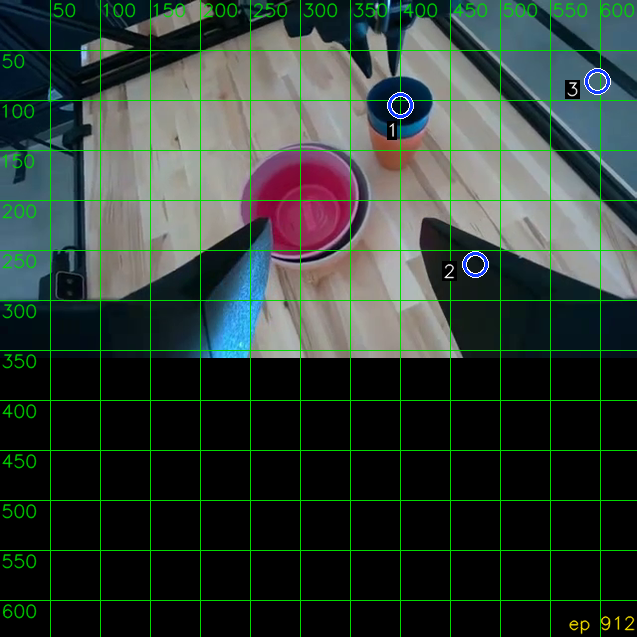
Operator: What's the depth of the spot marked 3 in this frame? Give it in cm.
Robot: 143.2 centimeters.
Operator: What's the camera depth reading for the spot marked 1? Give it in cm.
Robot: 43.1 centimeters.
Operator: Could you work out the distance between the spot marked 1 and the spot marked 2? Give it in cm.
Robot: 38.2 centimeters.
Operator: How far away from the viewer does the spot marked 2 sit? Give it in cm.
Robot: 7.6 centimeters.
